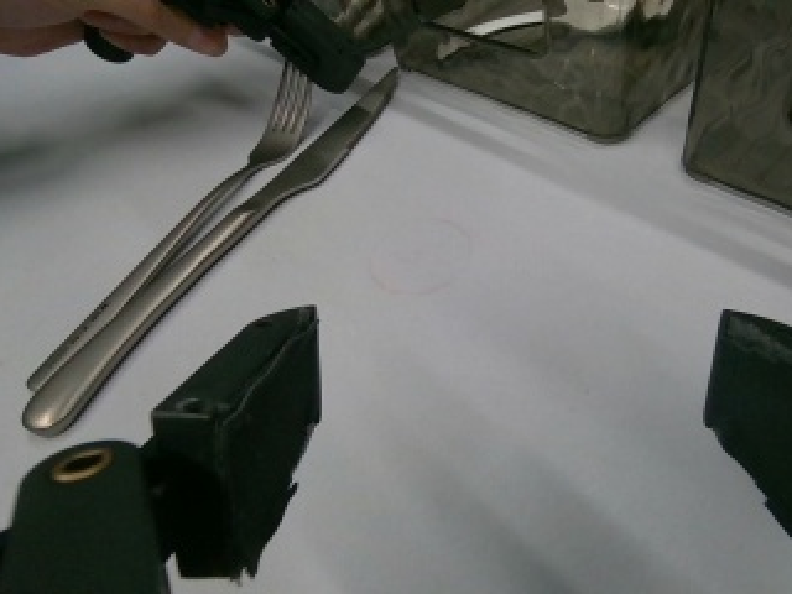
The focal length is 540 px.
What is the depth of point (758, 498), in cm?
12.8
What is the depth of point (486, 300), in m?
0.182
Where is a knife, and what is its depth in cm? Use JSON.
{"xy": [60, 399], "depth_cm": 17.9}
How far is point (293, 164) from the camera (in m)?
0.249
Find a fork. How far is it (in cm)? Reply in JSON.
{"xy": [283, 132], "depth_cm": 26.7}
